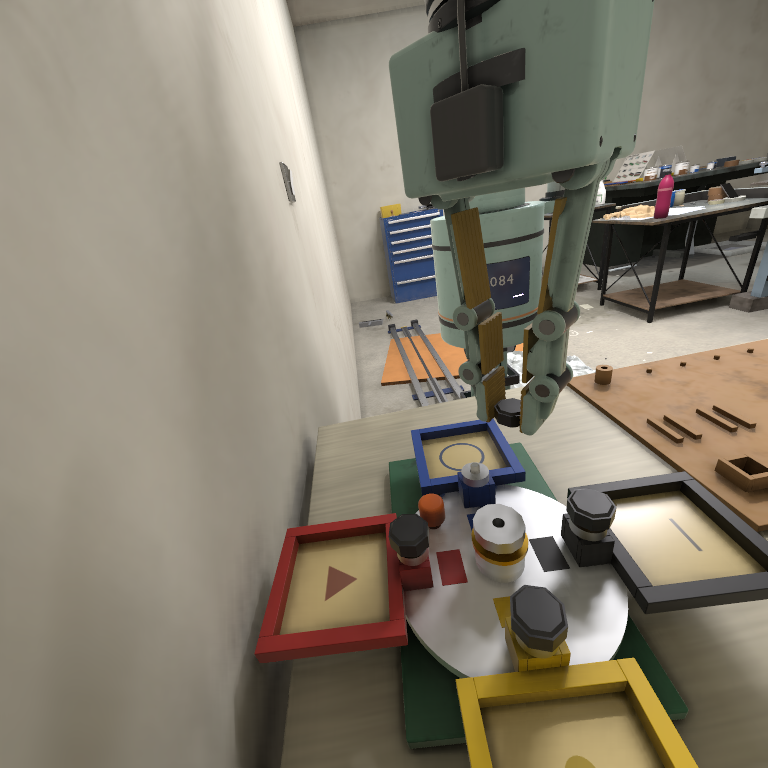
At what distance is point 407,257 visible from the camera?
4.106 metres

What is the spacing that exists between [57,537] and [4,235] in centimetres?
11.6

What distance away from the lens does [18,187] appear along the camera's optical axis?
142mm

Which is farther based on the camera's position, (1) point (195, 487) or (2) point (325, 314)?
(2) point (325, 314)

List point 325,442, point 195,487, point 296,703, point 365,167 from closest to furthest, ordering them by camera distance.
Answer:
1. point 195,487
2. point 296,703
3. point 325,442
4. point 365,167

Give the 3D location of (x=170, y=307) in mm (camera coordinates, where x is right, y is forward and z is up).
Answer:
(-146, 238, 52)

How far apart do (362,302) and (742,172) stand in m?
4.162

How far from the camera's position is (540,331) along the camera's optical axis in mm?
240

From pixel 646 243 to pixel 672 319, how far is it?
233.1cm

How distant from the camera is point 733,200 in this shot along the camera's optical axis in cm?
248.3

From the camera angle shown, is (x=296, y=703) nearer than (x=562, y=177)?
No

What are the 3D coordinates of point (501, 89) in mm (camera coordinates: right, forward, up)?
(58, 172, 145)

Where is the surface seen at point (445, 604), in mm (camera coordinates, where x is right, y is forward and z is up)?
(44, 247, -156)

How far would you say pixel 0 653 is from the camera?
106mm

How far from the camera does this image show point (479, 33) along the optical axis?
0.170 m

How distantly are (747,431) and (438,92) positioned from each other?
492mm

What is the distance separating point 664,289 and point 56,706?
3836 millimetres

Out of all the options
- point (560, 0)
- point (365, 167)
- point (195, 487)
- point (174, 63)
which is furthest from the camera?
point (365, 167)

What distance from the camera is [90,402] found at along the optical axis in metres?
0.157

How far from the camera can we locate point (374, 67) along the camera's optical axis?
12.072 feet

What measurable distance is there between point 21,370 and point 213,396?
0.147 meters

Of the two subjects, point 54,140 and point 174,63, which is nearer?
point 54,140

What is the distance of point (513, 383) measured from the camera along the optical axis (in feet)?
3.581
